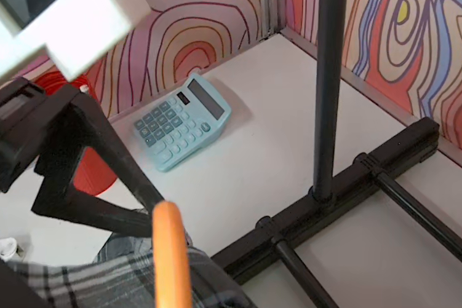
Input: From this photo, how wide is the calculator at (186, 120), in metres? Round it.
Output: Approximately 0.15 m.
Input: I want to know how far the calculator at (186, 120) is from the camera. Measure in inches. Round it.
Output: Somewhere near 26 in.
